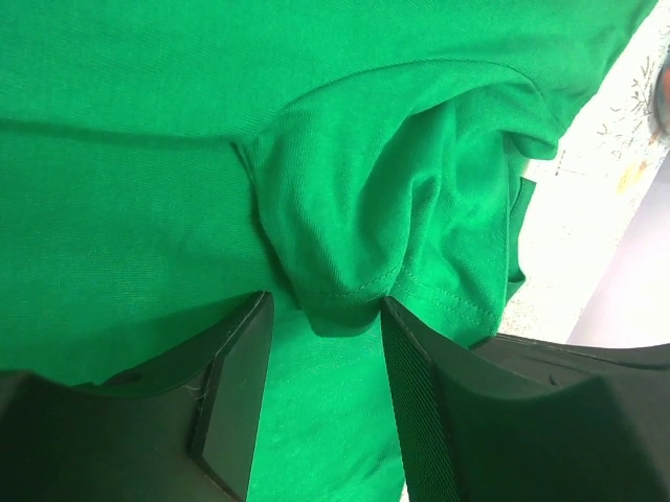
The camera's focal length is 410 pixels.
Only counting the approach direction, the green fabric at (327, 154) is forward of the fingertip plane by two centimetres.
